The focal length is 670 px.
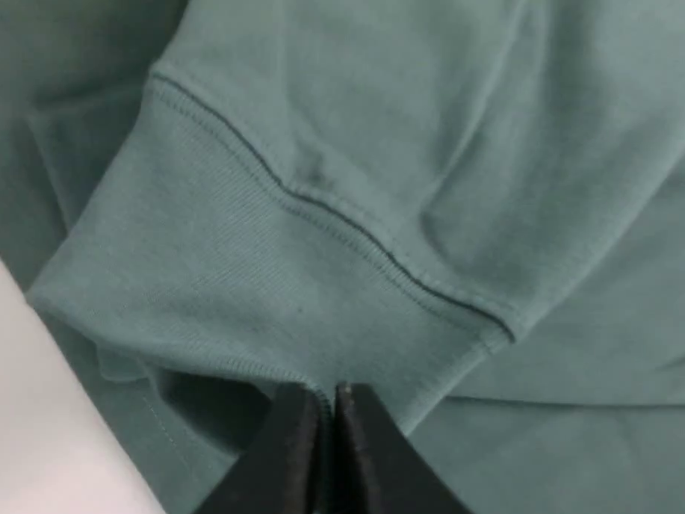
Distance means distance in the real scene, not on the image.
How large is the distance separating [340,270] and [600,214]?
80 mm

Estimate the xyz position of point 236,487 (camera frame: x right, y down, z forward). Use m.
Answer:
(-0.013, 0.028, 0.081)

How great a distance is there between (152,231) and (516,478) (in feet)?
0.53

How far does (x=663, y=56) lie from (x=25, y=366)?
0.21 m

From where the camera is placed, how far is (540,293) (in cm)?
19.1

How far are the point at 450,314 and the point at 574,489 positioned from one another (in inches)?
4.12

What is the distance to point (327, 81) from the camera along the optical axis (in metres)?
0.18

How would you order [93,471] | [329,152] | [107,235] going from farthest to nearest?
[93,471]
[329,152]
[107,235]

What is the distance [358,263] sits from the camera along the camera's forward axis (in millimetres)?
174

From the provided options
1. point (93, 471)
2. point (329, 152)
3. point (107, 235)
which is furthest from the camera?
point (93, 471)

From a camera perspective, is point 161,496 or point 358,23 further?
point 161,496

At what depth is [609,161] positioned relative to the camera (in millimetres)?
196

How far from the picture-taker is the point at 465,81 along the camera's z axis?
189 millimetres

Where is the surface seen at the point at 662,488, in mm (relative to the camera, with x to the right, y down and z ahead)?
(113, 82, 244)

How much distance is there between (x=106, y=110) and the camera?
0.612ft

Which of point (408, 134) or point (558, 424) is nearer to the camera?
point (408, 134)

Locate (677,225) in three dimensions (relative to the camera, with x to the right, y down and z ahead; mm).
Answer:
(107, -10, 223)

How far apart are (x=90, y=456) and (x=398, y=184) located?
13.0cm

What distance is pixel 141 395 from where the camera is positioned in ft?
0.70

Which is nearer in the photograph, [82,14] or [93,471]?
[82,14]

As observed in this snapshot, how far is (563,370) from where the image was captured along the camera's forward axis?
0.23 m

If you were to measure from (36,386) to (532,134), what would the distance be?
0.17 m

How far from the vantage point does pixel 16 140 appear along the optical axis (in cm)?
18.6
